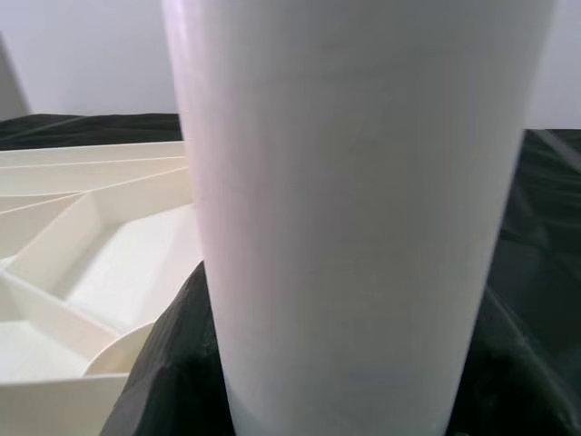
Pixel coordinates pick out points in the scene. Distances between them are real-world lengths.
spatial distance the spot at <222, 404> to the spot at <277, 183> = 3.7 cm.
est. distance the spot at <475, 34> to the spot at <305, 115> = 2.2 cm.
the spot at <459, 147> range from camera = 4.9 cm.
